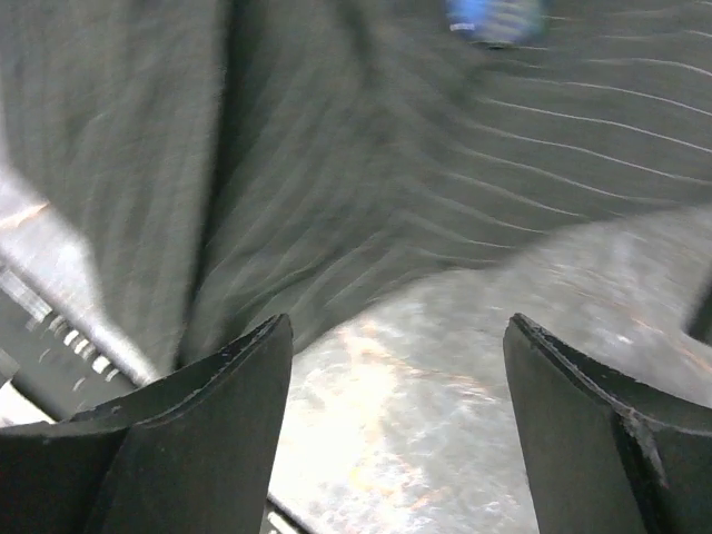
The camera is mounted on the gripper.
To reach the garment at pixel (292, 155), the hand has to go left.
The axial distance from the jaws to the garment at pixel (292, 155) is 4.5 in.
